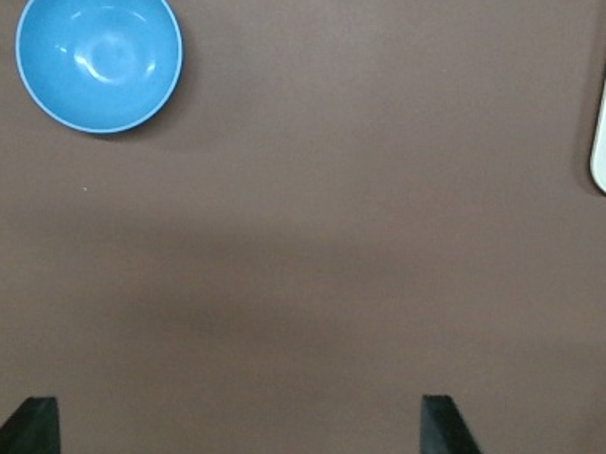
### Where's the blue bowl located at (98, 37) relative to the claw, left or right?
Left

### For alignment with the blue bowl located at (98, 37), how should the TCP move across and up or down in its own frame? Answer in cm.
14.9 cm to the left, 15.1 cm up

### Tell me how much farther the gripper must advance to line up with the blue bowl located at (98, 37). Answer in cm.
37.9 cm

